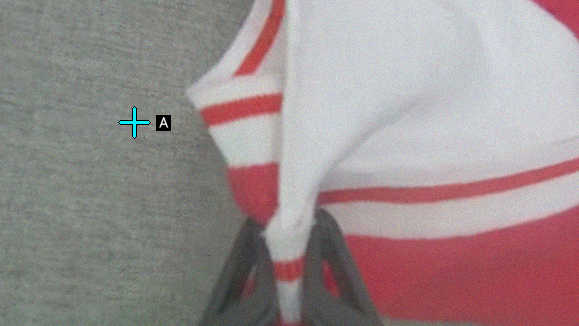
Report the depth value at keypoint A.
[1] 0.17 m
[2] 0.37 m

1

